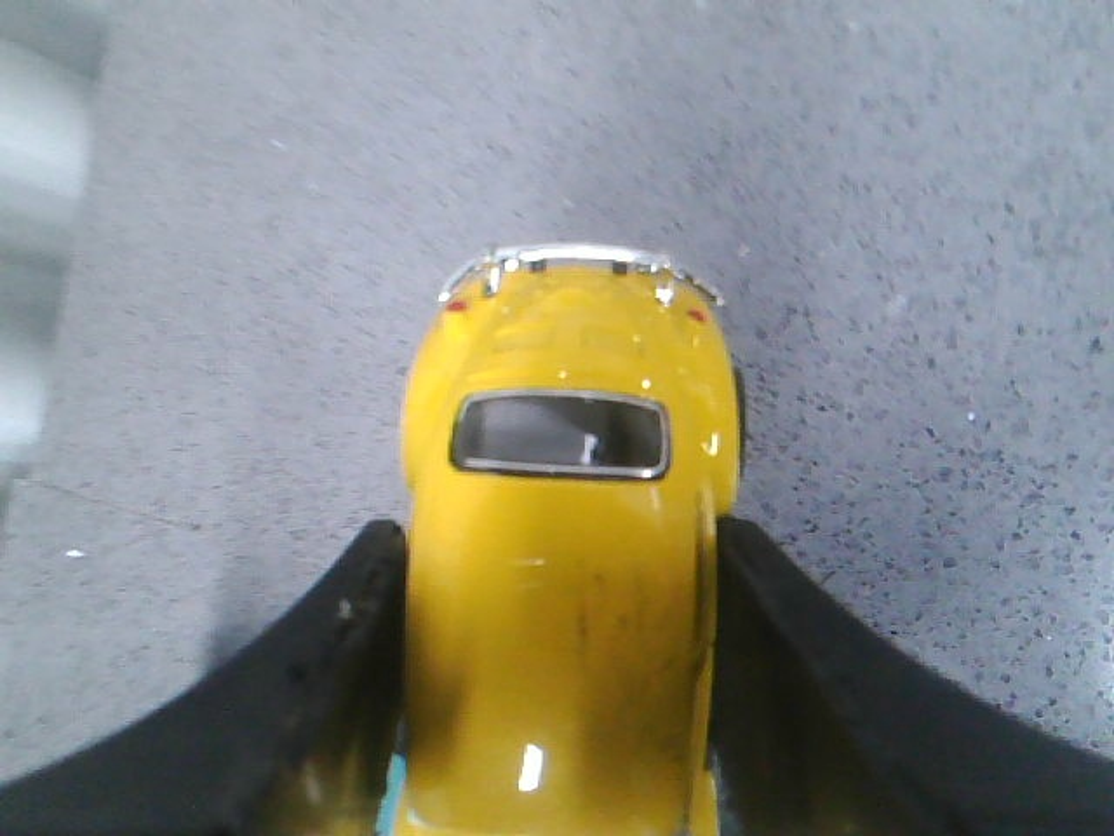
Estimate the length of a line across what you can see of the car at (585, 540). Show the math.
True size ≈ 3.6 cm
Opposite edges: (409, 537), (715, 543)
Size in the image = √((715 - 409)² + (543 - 537)²) = 306 px
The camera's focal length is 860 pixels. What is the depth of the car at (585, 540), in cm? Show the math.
Distance = focal length · true size / size in the image = 860 · 3.6 / 306 = 10.1 cm
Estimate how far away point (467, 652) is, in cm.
9.1
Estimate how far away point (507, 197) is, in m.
0.315
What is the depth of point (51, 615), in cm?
38.4
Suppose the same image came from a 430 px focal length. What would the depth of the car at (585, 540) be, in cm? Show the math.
Distance = focal length · true size / size in the image = 430 · 3.6 / 306 = 5.1 cm
